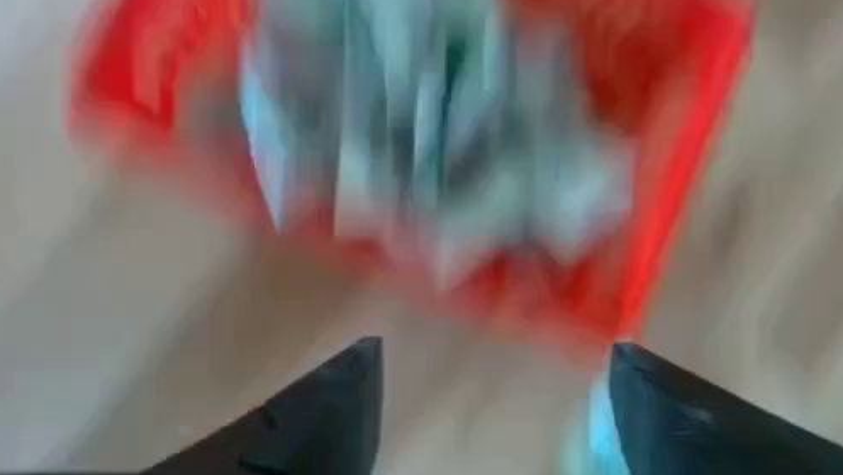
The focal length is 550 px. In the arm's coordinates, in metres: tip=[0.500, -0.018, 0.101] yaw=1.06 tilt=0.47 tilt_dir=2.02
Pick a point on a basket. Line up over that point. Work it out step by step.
Basket: at (674, 117)
Spot straight below the gripper: (413, 337)
Offset right in the image ≈ 0.072 m
Offset up in the image ≈ 0.069 m
Image right, in the arm's axes = (cos(yaw), sin(yaw)) = (cos(1.06), sin(1.06)) = (0.489, 0.872)
Image up, in the arm's axes = (-sin(yaw), cos(yaw)) = (-0.872, 0.489)
Move = offset right × image right + offset up × image up = 0.072 × (0.489, 0.872) + 0.069 × (-0.872, 0.489) = (-0.025, 0.097) m
New position = tip + move = (0.500, -0.018) + (-0.025, 0.097) = (0.475, 0.079) m
Distance to move = √((-0.025)² + 0.097²) = 0.100 m
Already lined up (within 0.02 m)? 0.100 ≥ 0.02, so no
